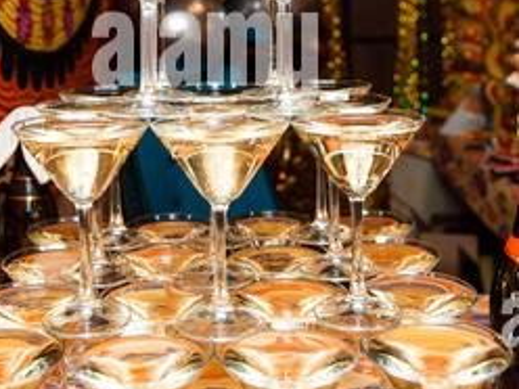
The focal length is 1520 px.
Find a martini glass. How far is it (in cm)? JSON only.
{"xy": [220, 180], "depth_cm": 120.6}
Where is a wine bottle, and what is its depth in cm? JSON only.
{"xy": [24, 206], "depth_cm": 160.2}
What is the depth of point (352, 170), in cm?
123.4
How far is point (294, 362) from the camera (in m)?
1.06
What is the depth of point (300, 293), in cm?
121.6
